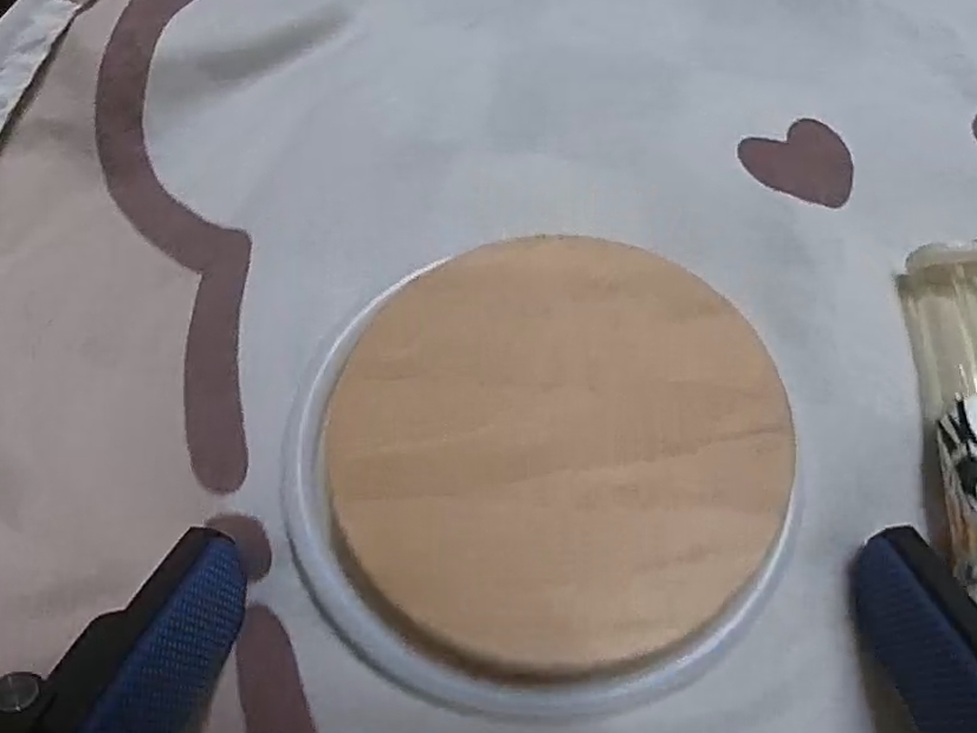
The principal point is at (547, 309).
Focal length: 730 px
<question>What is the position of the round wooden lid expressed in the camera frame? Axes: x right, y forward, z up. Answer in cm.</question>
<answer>(0.2, 9.5, -1.5)</answer>
